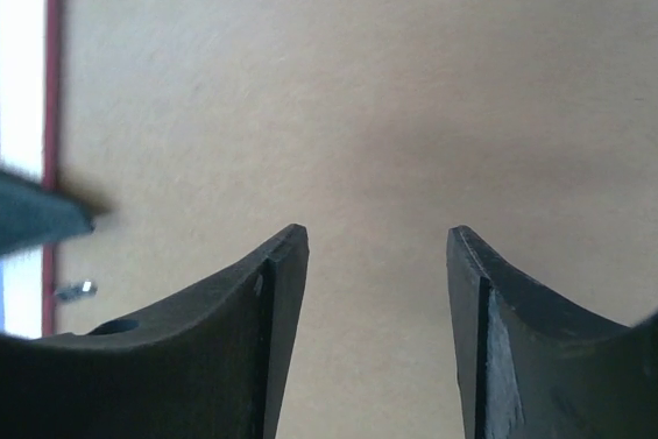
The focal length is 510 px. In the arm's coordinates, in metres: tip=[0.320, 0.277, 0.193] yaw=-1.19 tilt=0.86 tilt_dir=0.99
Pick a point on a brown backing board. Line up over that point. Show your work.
Brown backing board: pixel (549, 68)
Spot straight below the gripper: (474, 188)
Gap right in the picture ≈ 0.025 m
Gap up in the picture ≈ 0.048 m
Picture right, in the arm's axes = (cos(yaw), sin(yaw)) = (cos(-1.19), sin(-1.19)) = (0.372, -0.928)
Picture up, in the arm's axes = (-sin(yaw), cos(yaw)) = (0.928, 0.372)
Move = gap right × picture right + gap up × picture up = 0.025 × (0.372, -0.928) + 0.048 × (0.928, 0.372) = (0.054, -0.005) m
New position = tip + move = (0.320, 0.277) + (0.054, -0.005) = (0.374, 0.272) m
Distance to move = √(0.054² + (-0.005)²) = 0.054 m
Lined up to begin with (within 0.02 m)? 0.054 ≥ 0.02, so no
